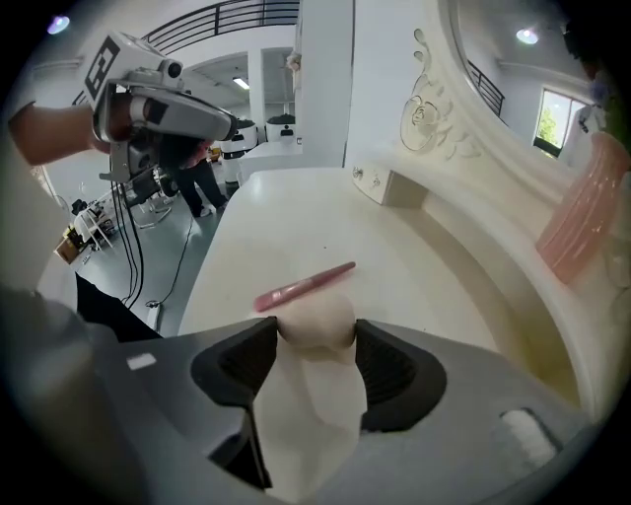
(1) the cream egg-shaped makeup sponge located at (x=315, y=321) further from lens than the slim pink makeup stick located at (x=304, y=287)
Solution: No.
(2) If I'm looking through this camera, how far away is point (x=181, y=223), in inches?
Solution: 49.6
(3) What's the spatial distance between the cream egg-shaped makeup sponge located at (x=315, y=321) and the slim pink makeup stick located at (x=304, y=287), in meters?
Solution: 0.054
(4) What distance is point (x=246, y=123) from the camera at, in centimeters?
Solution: 143.6
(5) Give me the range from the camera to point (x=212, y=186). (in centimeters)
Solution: 115.3
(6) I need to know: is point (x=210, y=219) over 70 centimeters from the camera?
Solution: Yes.
